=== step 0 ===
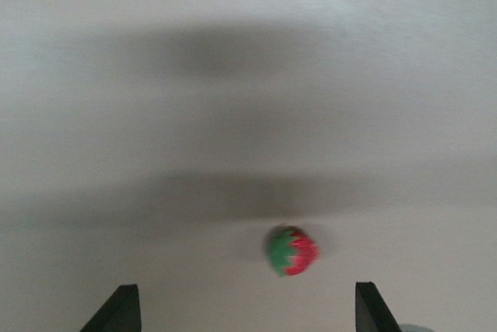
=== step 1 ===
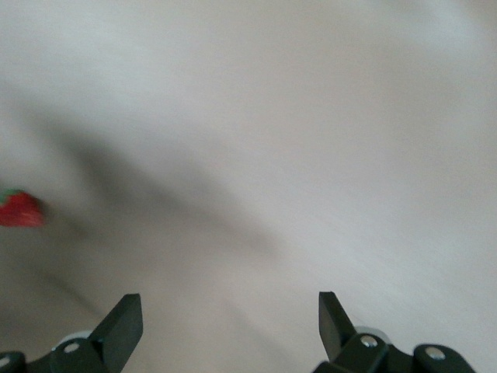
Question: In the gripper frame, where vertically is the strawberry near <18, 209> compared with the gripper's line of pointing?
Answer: A correction of 1.3 inches up.

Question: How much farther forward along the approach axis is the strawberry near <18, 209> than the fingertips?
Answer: 3.5 inches or so.

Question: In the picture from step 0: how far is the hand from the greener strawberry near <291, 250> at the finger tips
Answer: Around 3.7 inches to the greener strawberry near <291, 250>.

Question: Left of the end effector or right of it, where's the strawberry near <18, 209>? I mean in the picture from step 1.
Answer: I'm going with left.

